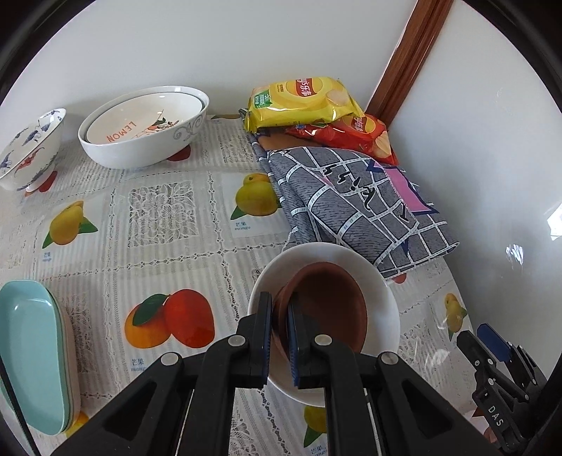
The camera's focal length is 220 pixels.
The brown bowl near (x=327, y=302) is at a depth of 0.130 metres.
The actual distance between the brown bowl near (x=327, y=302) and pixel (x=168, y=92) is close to 0.386 metres.
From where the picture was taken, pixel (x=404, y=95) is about 0.377 metres away.
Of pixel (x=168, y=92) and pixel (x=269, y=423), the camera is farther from pixel (x=168, y=92).
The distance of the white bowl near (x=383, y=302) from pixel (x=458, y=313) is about 0.226 metres.
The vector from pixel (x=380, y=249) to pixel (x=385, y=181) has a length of 0.162 metres.
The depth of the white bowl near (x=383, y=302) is 0.162 metres.
